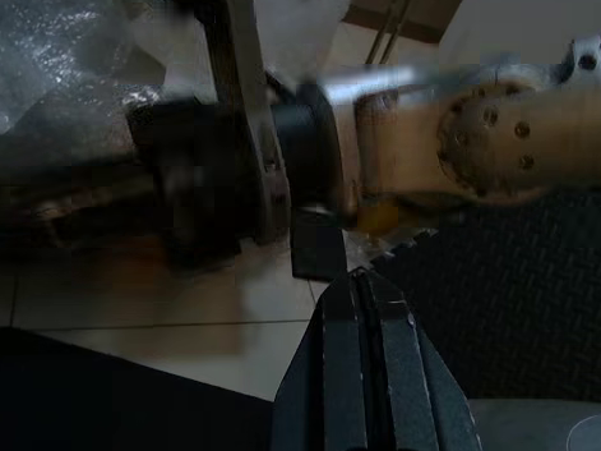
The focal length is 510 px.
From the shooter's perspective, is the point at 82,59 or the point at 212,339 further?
the point at 212,339

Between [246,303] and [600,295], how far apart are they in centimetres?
58.9

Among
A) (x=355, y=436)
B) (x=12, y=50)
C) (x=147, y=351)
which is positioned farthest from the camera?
(x=147, y=351)

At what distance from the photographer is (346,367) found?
7.7 centimetres

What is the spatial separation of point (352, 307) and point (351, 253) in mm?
977

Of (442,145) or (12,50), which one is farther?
(12,50)

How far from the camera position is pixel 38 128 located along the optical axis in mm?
590

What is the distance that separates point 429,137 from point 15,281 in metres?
0.856

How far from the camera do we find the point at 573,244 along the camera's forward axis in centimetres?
80.3

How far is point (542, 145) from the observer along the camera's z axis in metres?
0.190

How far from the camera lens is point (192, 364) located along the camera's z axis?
854 mm

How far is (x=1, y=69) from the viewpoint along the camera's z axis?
1.895 feet

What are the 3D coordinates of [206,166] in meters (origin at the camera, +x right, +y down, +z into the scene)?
(-0.035, -0.022, 0.193)

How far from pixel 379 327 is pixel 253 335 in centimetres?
85.4

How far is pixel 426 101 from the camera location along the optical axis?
0.202 metres

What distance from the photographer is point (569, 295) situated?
767 mm

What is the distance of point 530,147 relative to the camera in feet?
0.628

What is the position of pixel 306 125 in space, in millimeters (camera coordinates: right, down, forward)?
(3, -40, 206)

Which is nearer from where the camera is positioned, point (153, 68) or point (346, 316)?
point (346, 316)

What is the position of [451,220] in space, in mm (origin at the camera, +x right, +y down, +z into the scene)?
(285, -9, 943)

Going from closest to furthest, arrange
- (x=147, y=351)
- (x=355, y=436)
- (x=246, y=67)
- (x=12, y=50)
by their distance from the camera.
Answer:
(x=355, y=436), (x=246, y=67), (x=12, y=50), (x=147, y=351)

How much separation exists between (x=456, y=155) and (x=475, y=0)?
1.016 meters

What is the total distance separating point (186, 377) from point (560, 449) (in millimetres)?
659
